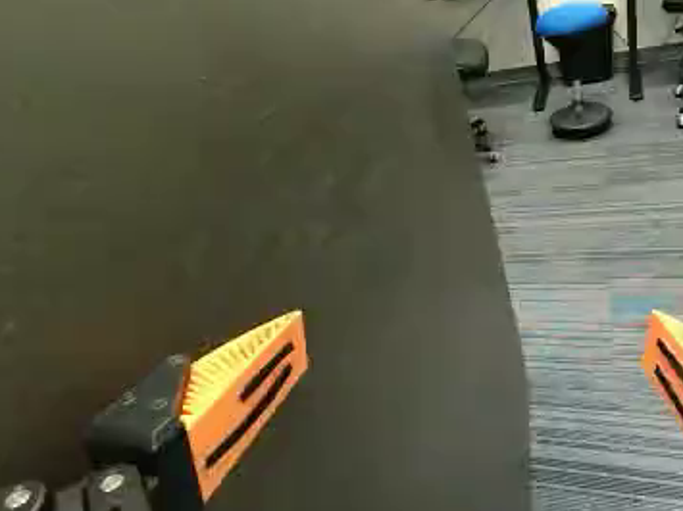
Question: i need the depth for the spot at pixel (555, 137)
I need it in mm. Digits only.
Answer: 2098

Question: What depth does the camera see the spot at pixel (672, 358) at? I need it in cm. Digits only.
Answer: 13.8

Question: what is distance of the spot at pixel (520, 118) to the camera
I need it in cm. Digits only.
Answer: 240.8

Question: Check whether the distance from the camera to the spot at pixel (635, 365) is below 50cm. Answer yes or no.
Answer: No.

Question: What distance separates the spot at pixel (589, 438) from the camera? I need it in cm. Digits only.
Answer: 96.8

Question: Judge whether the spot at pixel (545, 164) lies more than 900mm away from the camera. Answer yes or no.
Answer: Yes.

